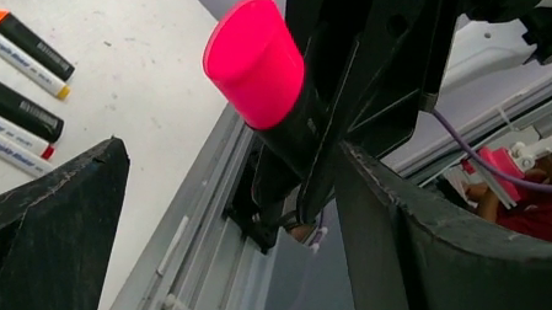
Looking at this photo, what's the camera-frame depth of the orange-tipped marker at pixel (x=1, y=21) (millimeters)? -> 402 millimeters
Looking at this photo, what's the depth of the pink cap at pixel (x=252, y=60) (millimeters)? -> 119 millimeters
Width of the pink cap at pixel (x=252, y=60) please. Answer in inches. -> 0.9 inches
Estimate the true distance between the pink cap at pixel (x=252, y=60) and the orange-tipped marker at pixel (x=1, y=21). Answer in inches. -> 14.0 inches
